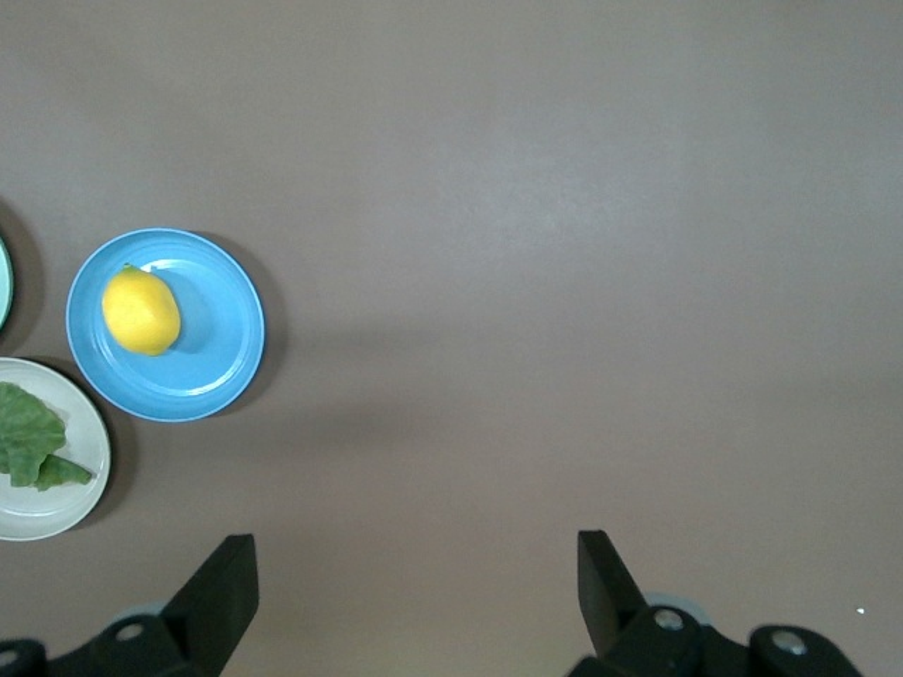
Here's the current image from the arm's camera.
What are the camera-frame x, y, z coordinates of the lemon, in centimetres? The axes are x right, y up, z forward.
(-29.2, 2.1, 50.7)

